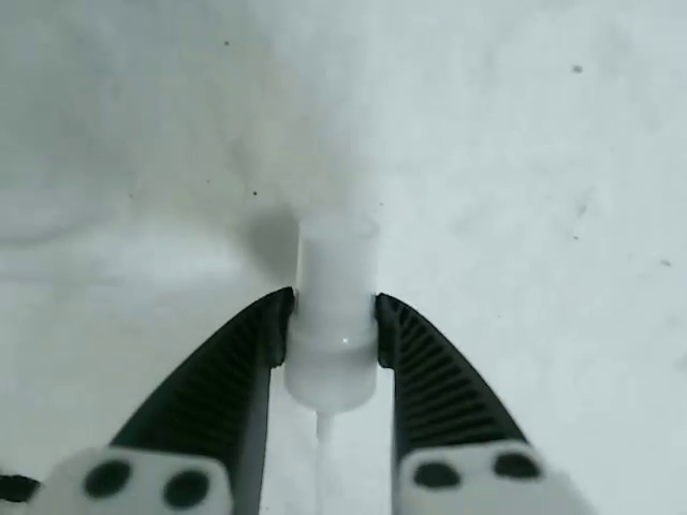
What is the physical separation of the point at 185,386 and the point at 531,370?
111 mm

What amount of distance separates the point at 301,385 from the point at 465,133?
0.078 meters

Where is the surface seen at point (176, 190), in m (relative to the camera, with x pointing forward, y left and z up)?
(0.130, 0.048, 0.018)

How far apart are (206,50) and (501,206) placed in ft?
0.279

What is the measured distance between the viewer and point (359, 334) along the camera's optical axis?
0.404 ft

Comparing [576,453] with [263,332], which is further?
[576,453]

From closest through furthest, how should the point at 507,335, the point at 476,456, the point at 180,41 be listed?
1. the point at 476,456
2. the point at 180,41
3. the point at 507,335

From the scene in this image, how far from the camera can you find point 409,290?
14.4cm

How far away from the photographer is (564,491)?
7.2 centimetres

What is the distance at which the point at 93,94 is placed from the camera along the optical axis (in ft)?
0.390

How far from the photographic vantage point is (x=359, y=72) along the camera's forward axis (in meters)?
0.118

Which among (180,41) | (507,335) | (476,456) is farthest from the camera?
(507,335)

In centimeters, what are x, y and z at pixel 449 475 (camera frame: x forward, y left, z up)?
(7.5, -1.4, -3.4)

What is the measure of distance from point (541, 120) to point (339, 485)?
0.468 feet

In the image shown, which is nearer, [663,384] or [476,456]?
[476,456]

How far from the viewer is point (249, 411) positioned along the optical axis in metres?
0.092

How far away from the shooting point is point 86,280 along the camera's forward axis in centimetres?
14.2

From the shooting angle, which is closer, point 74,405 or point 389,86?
point 389,86

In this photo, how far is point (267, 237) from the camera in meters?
0.136

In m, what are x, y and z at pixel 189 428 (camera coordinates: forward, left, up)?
(0.086, 0.029, -0.030)

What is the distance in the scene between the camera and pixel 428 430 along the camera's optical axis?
0.088 metres

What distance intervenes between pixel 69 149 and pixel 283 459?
0.122 metres

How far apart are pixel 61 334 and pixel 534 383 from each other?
0.498 ft
